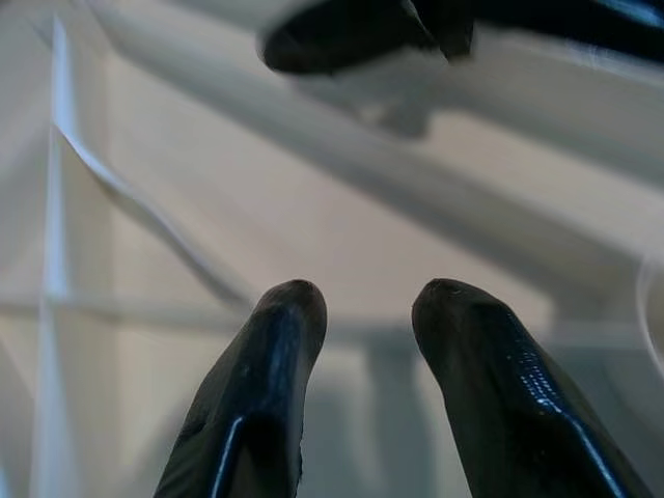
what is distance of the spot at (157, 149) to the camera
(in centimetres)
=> 20.6
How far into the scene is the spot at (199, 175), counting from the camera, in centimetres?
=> 19.2
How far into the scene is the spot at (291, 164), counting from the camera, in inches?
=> 7.2
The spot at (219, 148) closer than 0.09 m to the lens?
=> No.
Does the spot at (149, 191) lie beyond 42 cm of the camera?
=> No.
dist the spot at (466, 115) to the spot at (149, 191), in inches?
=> 5.7
